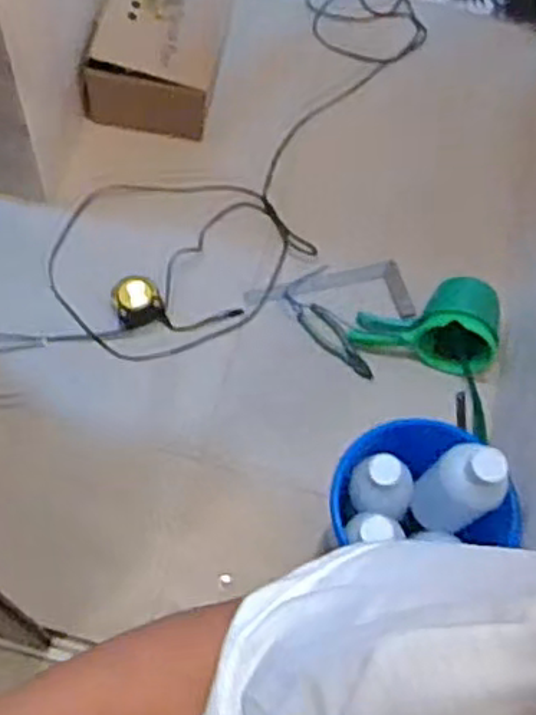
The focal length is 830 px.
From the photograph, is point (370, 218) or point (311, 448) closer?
point (311, 448)

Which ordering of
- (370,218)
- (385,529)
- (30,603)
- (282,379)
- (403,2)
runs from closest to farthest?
(385,529)
(30,603)
(282,379)
(370,218)
(403,2)

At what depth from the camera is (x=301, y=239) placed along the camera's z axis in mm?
1615

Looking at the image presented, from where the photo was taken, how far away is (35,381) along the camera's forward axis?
145.8cm

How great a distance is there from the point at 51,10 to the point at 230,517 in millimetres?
922

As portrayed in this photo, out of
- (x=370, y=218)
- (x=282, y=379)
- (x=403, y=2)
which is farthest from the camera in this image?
(x=403, y=2)

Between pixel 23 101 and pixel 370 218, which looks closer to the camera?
pixel 23 101

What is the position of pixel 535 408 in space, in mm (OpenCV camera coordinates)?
(395, 76, 1260)

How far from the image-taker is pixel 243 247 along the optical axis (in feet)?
5.220

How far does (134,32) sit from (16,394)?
2.399ft

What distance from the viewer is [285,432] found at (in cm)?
147.9

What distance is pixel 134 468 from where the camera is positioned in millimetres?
1455

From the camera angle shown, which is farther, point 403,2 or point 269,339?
point 403,2

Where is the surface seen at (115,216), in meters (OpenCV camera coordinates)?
(-0.296, -0.273, 1.610)

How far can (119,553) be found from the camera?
142.6 centimetres

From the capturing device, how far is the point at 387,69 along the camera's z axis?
1889mm

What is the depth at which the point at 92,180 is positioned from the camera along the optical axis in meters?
1.634

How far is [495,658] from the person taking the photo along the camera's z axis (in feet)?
0.676

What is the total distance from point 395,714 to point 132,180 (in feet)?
4.989

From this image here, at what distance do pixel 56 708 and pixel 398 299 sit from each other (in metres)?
1.266

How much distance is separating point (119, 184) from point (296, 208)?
1.154 ft

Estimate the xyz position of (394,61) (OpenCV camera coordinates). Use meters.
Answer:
(0.278, -0.656, 1.886)

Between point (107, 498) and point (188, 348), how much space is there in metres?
0.307
